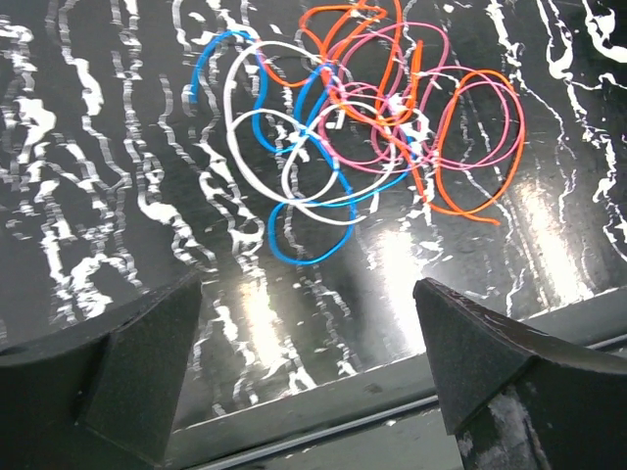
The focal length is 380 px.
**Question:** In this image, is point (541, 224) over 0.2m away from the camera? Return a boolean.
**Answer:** True

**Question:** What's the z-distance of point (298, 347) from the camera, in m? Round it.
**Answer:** About 0.30m.

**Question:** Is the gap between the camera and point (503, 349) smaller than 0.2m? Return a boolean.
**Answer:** True

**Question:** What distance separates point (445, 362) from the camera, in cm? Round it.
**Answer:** About 12cm.

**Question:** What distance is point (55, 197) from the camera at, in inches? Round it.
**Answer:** About 13in.

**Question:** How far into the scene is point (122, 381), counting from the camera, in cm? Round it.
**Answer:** About 9cm.

